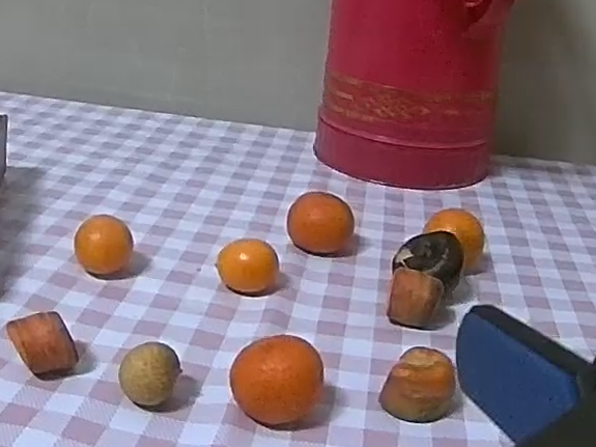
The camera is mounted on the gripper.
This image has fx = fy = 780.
On which side should I place a label so it stays clear of the tan round fruit at (148, 373), left or right?
Right
From the camera's view, does putting your hand on the right side of the large orange at (276, 381) and pushing move the large orange at (276, 381) toward the tan round fruit at (148, 373)?
Yes
Which way should the wrist shift in the image, left or right, to go from hovering above the large orange at (276, 381) to hovering above the reddish stub?
Left
